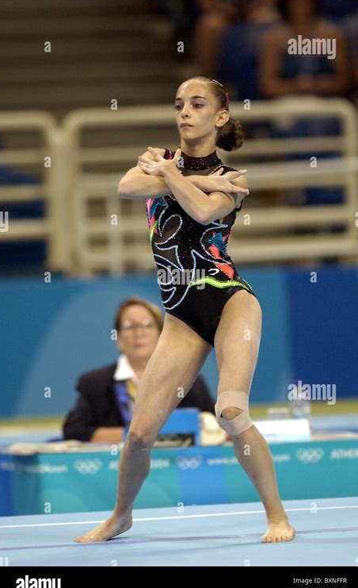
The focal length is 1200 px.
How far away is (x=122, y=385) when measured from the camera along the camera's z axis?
6991 millimetres

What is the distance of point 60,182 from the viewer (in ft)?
31.1

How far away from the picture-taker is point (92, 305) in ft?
30.2

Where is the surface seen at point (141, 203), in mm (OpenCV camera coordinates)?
(-330, -796, 10558)

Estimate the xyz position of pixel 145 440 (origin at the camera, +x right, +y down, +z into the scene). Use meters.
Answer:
(-0.13, 0.57, 4.71)

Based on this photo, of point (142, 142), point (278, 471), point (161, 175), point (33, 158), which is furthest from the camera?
point (142, 142)

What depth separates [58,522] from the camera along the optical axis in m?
5.59

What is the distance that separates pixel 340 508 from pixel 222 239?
5.23ft

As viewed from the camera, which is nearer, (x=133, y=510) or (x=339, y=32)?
(x=133, y=510)

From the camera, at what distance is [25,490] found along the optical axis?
654 centimetres

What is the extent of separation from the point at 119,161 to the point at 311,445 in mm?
5682

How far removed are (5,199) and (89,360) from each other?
60.0 inches

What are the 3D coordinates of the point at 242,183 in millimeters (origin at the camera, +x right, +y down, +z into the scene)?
(256, -444, 4829)

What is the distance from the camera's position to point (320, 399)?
33.2 feet

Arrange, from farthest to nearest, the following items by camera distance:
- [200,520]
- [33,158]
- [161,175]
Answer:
[33,158], [200,520], [161,175]

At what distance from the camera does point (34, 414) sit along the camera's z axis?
9.14 meters

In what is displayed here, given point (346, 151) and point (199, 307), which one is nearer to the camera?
point (199, 307)

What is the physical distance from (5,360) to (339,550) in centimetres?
505

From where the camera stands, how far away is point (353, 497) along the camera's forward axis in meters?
6.31

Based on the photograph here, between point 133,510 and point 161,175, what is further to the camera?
point 133,510

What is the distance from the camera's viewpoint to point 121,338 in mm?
6980

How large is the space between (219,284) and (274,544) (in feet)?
3.38

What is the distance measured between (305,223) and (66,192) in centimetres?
210
